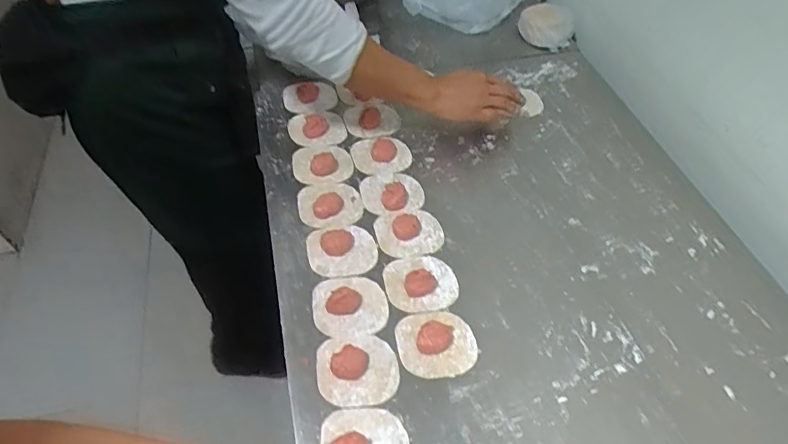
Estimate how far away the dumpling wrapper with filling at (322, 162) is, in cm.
73.3
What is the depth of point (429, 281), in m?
0.59
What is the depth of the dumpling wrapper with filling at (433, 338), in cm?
55.6
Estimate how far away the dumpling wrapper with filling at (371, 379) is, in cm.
53.7
